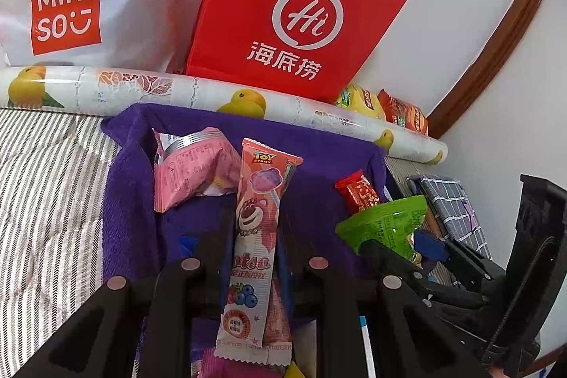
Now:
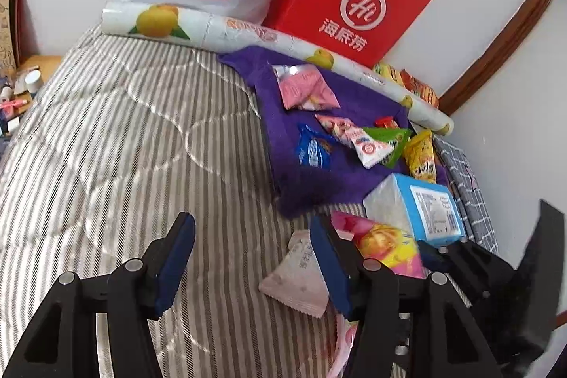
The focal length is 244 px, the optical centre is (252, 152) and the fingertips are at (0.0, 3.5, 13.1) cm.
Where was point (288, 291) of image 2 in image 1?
out of view
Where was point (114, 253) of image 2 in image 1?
out of view
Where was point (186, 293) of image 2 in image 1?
out of view
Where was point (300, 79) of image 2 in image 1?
[186, 159]
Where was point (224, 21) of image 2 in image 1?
[97, 76]
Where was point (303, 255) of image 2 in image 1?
out of view
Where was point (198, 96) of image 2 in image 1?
[60, 193]
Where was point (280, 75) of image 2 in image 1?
[165, 150]
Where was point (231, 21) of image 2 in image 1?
[106, 75]
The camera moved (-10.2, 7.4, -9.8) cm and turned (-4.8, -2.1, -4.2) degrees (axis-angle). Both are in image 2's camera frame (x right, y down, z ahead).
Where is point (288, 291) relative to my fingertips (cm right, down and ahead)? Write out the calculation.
Match in image 1: out of view, so can't triangulate
Depth ≈ 16.0 cm
Right of the camera ≈ 2.7 cm
Down from the camera ≈ 10.4 cm
Offset = (right, down, depth) - fingertips = (2.7, 10.4, 16.0) - (0.0, 3.5, 13.1) = (2.7, 6.9, 2.9) cm
Between the fingers? no
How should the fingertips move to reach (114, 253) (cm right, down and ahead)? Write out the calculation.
Match in image 1: out of view, so can't triangulate
Depth ≈ 14.1 cm
Right of the camera ≈ -9.6 cm
Down from the camera ≈ 7.1 cm
Offset = (right, down, depth) - fingertips = (-9.6, 7.1, 14.1) - (0.0, 3.5, 13.1) = (-9.6, 3.6, 1.0) cm
Between the fingers? no
